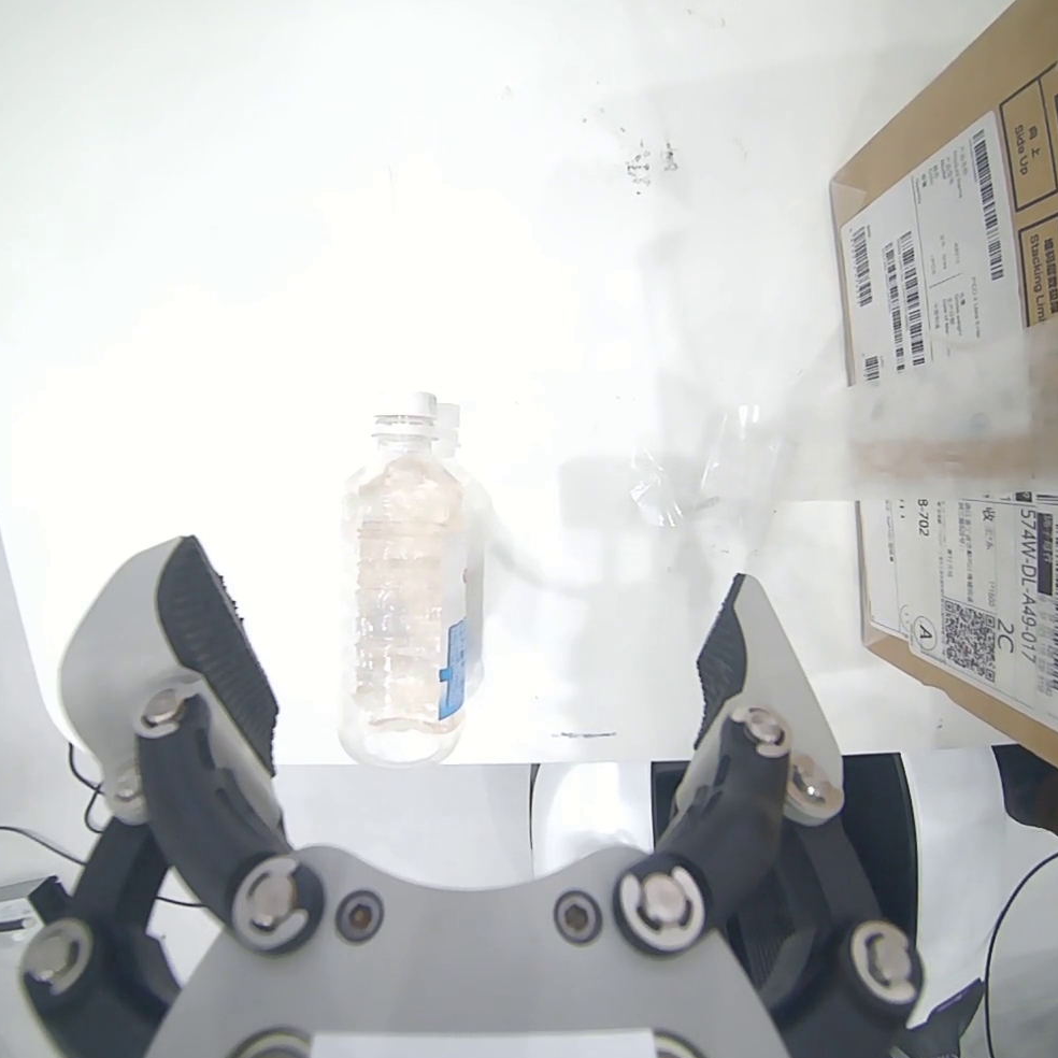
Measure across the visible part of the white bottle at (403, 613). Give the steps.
Real size ≈ 17.8 cm
Edges: (401, 765), (407, 396)
Size in pixels = √((407 - 401)² + (765 - 396)²) = 369 px
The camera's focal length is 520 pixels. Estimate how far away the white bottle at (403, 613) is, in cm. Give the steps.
Distance = focal length · real size / size in pixels = 520 · 17.8 / 369 = 25.1 cm
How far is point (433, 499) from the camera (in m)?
0.249
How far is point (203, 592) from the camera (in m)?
0.107
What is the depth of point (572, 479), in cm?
27.5
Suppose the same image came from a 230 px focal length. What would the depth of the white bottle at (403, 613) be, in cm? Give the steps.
Distance = focal length · real size / size in pixels = 230 · 17.8 / 369 = 11.1 cm
